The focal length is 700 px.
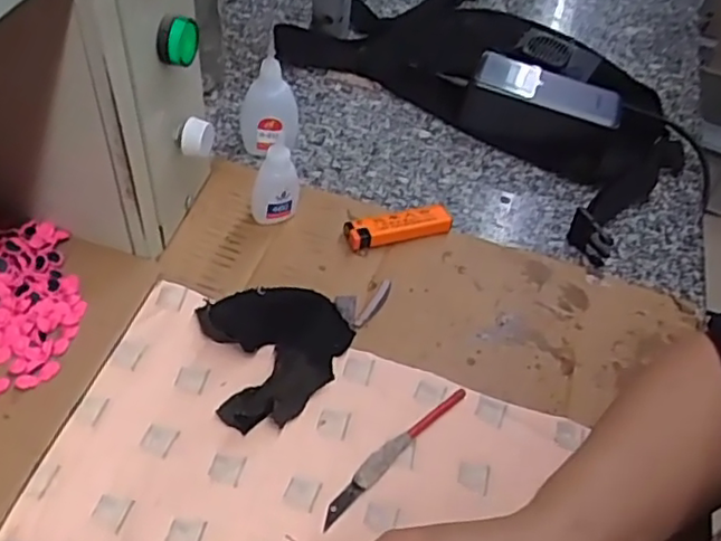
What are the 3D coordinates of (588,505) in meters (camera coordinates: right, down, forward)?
(0.102, 0.105, 0.313)

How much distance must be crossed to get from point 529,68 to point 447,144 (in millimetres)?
90

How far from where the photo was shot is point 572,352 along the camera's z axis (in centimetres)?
46.5

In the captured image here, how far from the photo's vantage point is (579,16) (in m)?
0.734

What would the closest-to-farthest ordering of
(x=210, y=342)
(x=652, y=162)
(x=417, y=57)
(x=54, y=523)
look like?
(x=54, y=523) < (x=210, y=342) < (x=652, y=162) < (x=417, y=57)

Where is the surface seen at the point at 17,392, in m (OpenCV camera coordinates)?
(-0.190, 0.068, 0.386)

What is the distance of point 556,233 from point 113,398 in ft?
1.116

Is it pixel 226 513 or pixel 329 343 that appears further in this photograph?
pixel 329 343

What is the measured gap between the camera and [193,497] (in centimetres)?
37.4

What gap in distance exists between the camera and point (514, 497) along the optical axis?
0.397 metres

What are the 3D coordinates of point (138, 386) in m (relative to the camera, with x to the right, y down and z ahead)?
(-0.132, 0.069, 0.414)

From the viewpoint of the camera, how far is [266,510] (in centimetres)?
37.4

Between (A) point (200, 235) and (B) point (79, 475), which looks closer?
(B) point (79, 475)

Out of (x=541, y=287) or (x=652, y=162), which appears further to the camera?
(x=652, y=162)

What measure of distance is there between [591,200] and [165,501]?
1.247 feet

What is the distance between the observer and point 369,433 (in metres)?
0.413

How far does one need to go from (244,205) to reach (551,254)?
0.233 meters

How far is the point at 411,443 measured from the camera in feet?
1.338

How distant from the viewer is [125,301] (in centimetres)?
44.2

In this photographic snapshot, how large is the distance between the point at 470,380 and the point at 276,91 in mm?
259

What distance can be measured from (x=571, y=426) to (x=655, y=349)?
0.311 ft

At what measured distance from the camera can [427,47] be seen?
63.4cm

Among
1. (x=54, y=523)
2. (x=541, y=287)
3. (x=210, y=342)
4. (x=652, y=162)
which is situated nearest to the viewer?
(x=54, y=523)
